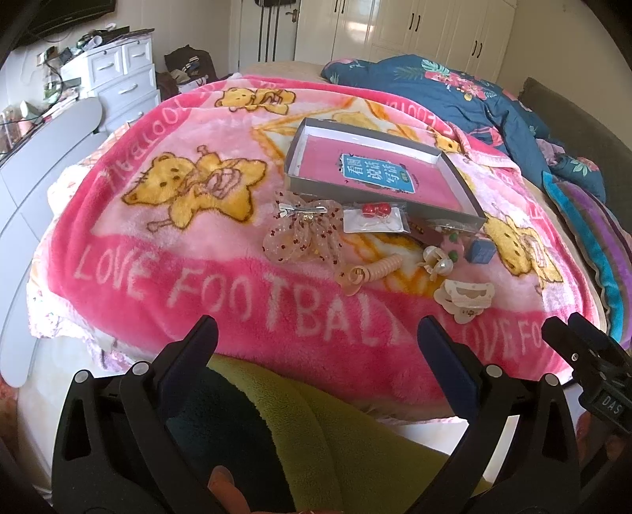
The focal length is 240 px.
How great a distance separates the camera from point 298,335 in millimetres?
193

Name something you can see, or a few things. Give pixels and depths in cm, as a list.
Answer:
- pink floor (388,167): 40.2 cm
- sheer sequinned bow clip (304,229): 22.6 cm

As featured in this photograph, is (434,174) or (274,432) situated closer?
(274,432)

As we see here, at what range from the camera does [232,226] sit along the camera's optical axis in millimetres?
249

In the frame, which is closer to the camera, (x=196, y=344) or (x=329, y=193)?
(x=196, y=344)

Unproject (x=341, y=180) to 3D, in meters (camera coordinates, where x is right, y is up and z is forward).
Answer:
(0.038, 0.107, 0.353)

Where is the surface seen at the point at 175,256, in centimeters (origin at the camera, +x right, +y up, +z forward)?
(-15.3, -0.4, 23.4)

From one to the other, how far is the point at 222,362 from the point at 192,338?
4.43 inches

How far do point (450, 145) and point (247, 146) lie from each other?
0.53m

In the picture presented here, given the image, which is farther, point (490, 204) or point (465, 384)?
point (490, 204)

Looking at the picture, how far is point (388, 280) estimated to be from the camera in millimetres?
248

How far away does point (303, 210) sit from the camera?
234 mm

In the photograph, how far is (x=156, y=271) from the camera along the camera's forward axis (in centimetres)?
20.9

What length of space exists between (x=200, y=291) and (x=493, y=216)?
0.50m

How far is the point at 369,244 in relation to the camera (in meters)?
0.28

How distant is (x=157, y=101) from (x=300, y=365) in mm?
1697

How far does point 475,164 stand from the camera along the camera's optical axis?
0.51 meters

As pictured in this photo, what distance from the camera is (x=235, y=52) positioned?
2355mm
